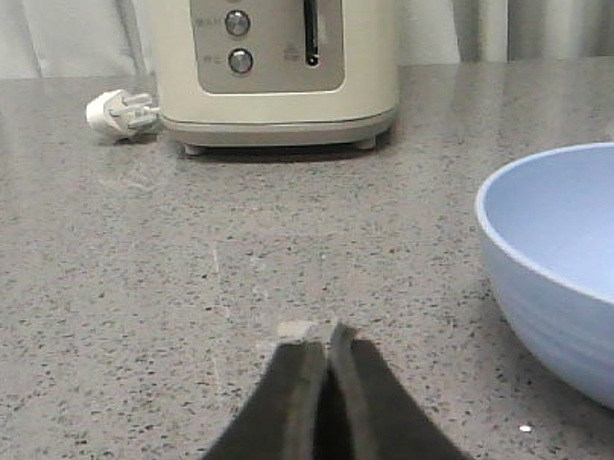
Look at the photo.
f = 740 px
The camera's distance to the spot at 61,436 comes out to 9.2 inches.
Of the two, the spot at 107,451 and the spot at 499,6, the one nearest the camera is the spot at 107,451.
The spot at 398,129 has a depth from the camera of 19.5 inches.
